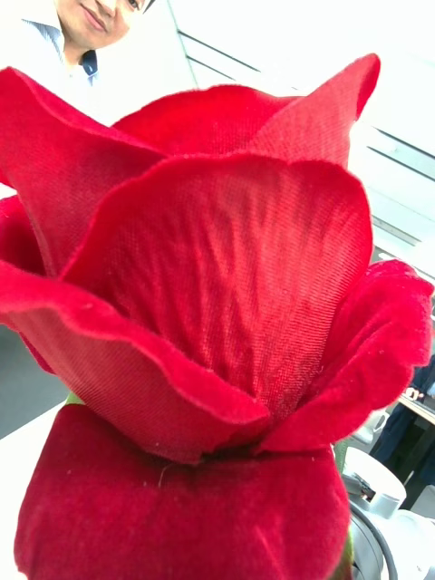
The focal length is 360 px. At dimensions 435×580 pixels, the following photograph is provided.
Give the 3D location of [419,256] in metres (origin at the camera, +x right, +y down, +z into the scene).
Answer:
(3.014, -0.496, 5.228)

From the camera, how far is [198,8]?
2.64 metres

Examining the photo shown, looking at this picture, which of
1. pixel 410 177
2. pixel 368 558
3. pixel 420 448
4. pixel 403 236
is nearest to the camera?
pixel 368 558

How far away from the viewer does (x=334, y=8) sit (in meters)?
2.01

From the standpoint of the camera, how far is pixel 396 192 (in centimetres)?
383.4

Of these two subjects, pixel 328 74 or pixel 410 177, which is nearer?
pixel 328 74

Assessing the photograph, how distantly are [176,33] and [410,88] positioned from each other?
2.01 m

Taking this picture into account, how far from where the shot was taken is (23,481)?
595mm

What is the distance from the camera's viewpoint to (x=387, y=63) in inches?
86.62

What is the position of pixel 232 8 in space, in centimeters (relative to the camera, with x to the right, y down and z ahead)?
(11.8, -197.1, 245.4)

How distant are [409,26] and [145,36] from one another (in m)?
1.88

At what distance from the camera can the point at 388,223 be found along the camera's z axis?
15.804ft

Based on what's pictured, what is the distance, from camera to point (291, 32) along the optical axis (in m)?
2.37

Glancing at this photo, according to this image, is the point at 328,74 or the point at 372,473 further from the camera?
the point at 328,74

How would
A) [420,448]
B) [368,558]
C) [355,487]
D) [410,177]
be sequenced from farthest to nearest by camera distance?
[410,177] > [420,448] > [355,487] > [368,558]

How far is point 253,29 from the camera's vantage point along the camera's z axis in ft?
8.34

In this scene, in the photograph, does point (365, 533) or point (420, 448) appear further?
point (420, 448)

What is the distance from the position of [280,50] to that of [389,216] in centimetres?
276.1

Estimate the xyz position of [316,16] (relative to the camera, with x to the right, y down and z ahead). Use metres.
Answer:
(0.615, -1.668, 2.138)

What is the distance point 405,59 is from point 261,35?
104.8 centimetres

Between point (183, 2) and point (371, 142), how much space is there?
1.90 m

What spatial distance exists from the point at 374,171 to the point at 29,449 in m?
3.91

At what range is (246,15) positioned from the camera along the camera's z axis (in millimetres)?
2451
